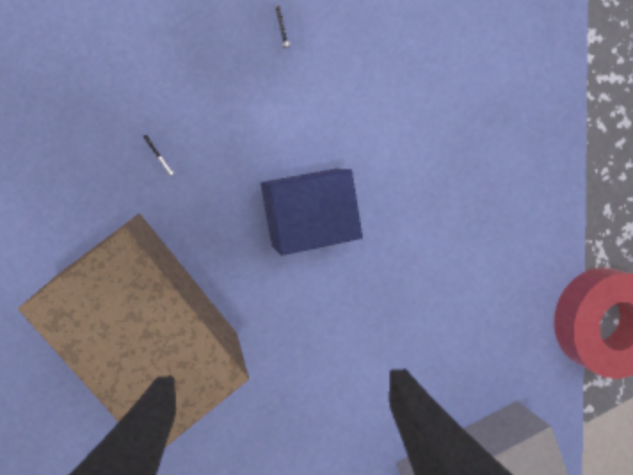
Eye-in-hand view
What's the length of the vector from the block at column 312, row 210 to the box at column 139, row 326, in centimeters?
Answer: It comes to 10.4 centimeters.
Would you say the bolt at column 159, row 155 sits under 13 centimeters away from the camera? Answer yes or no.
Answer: no
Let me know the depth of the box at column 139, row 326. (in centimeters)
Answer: Depth: 23.6 centimeters.
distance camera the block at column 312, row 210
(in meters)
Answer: I'd say 0.280 meters.
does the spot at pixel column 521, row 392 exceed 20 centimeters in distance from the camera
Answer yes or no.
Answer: yes
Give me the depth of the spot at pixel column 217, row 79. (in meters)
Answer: 0.292 meters.
